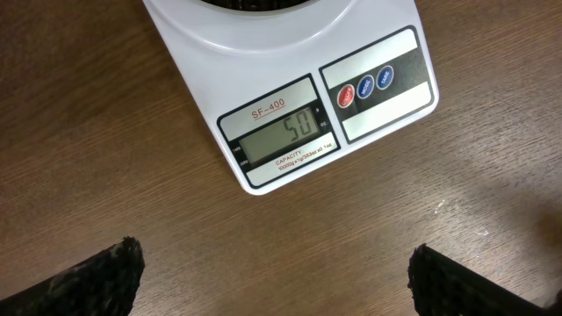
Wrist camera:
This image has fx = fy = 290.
Question: How long do you think the grey display near column 293, row 130 is?
Answer: About 2.0 inches, I think.

Question: How broad is the grey display near column 293, row 130?
Answer: It's about 0.7 inches across.

Question: how far between the grey display near column 293, row 130 and the white scale near column 309, row 75
Answer: About 1.4 inches, straight-line.

Question: Give me the range from the camera to the grey display near column 293, row 130.
Answer: Maybe 7.5 inches.

